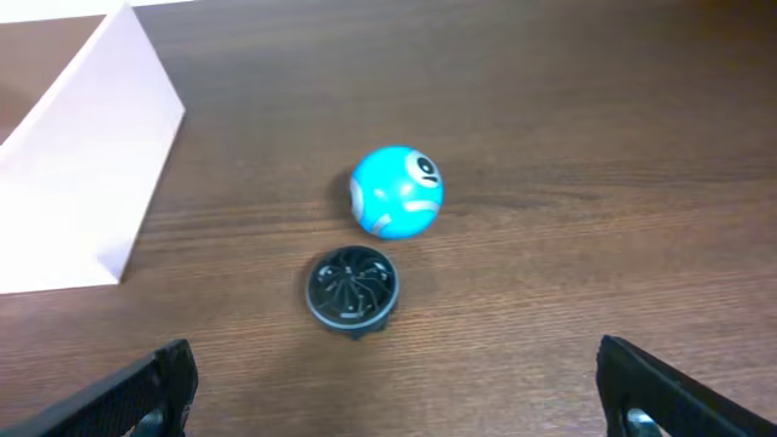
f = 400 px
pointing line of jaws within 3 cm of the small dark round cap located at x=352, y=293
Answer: No.
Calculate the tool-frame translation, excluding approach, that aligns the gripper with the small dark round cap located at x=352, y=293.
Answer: Go 1.9 cm to the left and 5.9 cm down.
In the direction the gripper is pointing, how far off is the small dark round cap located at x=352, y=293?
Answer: Roughly 11.1 cm ahead of the tips.
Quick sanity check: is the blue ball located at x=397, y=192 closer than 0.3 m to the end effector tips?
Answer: Yes.
